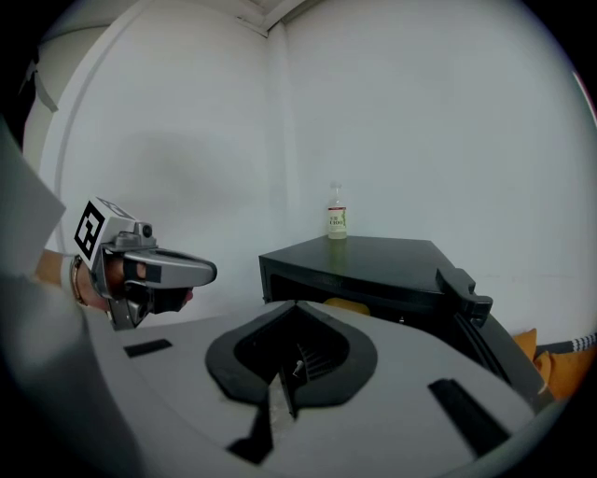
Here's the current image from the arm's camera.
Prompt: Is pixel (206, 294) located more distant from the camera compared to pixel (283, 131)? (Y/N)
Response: N.

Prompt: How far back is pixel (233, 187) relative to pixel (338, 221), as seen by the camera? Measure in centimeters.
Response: 12.4

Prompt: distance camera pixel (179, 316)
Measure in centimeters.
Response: 41.9

